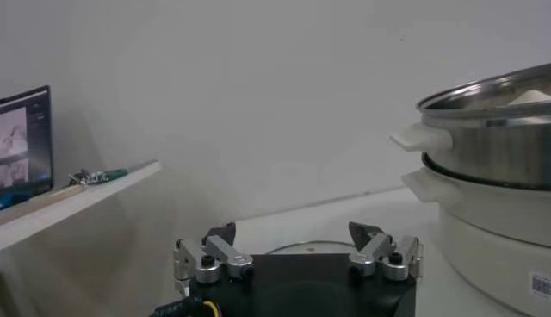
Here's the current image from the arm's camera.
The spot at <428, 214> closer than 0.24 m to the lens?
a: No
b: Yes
a: No

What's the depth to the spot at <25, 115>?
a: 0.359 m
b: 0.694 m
b: 0.694 m

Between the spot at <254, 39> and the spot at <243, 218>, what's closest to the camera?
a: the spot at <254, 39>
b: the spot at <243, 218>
a: the spot at <254, 39>

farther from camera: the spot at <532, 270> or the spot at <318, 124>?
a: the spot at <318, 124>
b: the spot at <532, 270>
a: the spot at <318, 124>

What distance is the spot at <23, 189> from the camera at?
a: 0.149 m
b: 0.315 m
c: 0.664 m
c: 0.664 m

